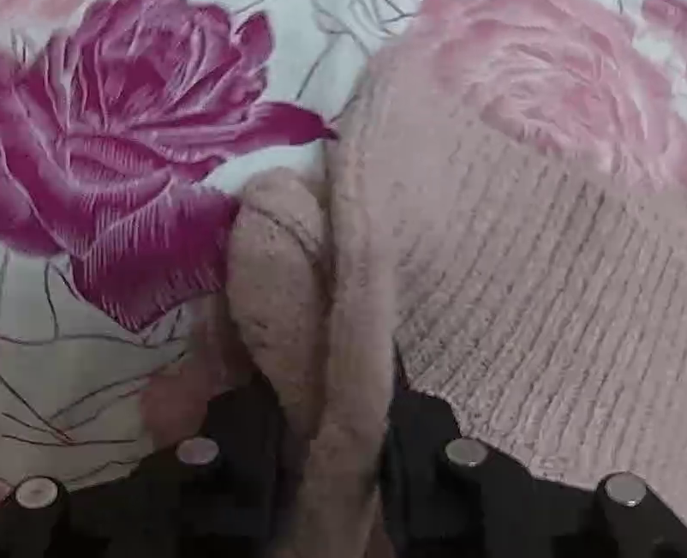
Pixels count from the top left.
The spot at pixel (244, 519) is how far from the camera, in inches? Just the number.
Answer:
2.8
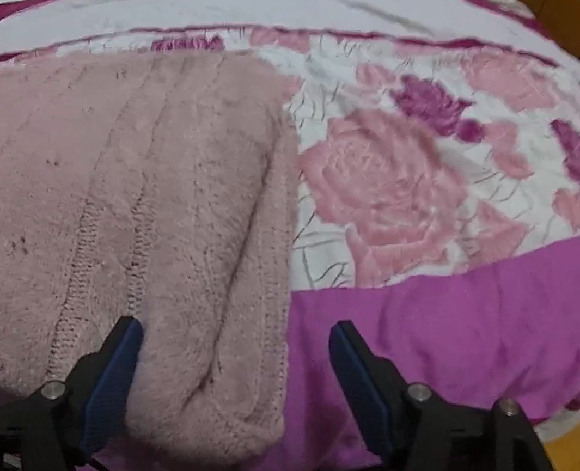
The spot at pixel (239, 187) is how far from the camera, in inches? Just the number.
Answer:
5.7
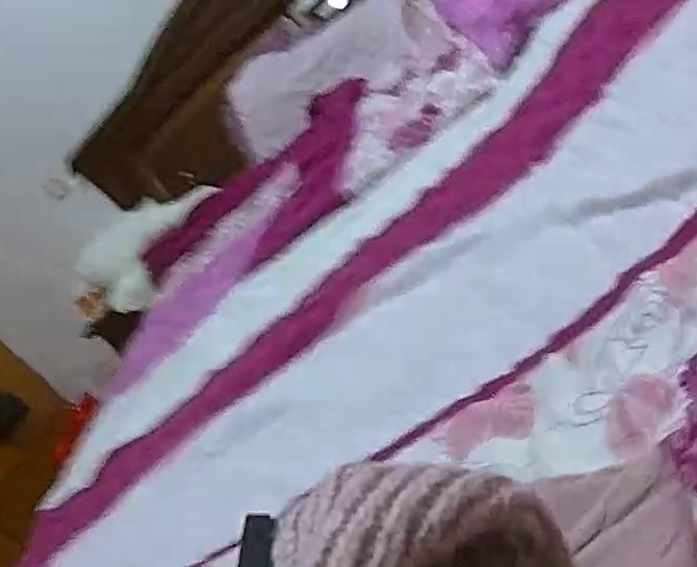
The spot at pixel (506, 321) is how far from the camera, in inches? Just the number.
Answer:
16.2
